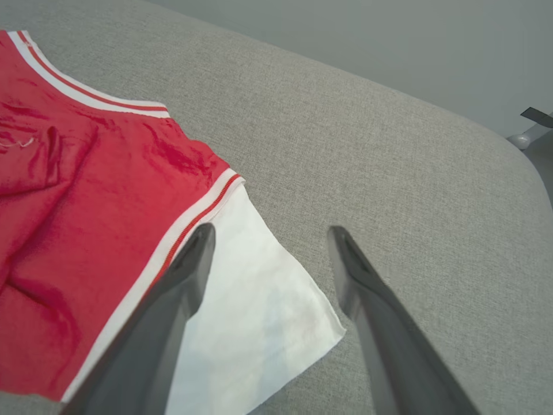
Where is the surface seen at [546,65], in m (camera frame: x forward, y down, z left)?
(0.425, -0.214, -0.407)

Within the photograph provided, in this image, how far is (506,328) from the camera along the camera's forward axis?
0.222m

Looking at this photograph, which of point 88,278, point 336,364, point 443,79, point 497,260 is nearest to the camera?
point 88,278

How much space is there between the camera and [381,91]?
0.321 m

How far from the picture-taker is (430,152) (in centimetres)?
28.4

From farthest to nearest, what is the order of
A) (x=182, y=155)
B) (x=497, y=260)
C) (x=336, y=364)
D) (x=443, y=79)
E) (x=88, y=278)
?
1. (x=443, y=79)
2. (x=497, y=260)
3. (x=182, y=155)
4. (x=336, y=364)
5. (x=88, y=278)

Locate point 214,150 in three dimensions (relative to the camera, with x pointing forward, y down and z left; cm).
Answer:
(22.3, -4.6, 5.0)

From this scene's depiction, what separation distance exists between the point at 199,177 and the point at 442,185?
21.8cm

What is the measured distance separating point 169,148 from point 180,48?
138 millimetres

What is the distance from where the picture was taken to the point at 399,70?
0.503 meters

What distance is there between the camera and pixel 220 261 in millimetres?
183

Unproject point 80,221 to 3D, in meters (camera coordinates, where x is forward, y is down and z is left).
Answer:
(0.170, 0.009, 0.124)

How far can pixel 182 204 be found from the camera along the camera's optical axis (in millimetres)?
191

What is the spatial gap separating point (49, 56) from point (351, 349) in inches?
13.21

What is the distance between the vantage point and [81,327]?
0.474ft

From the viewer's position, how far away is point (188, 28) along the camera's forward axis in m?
0.297

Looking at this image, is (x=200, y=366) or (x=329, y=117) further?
(x=329, y=117)

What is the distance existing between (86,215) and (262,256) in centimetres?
11.7

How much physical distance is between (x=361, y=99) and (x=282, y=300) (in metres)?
0.227

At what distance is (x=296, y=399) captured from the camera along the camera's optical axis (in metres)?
0.166

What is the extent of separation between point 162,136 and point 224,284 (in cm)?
11.5

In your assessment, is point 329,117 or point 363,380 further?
point 329,117

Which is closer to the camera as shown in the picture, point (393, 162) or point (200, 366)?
point (200, 366)
